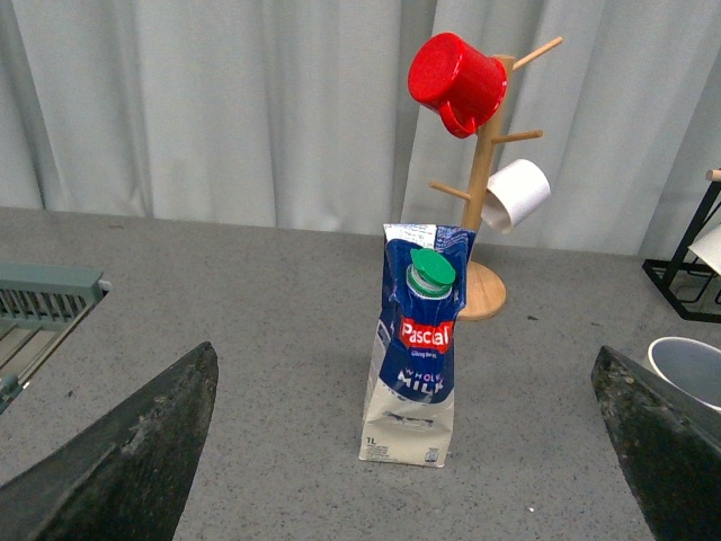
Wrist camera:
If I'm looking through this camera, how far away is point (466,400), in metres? Approximately 0.452 m
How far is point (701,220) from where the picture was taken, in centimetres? Approximately 57.5 cm
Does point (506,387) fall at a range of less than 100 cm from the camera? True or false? True
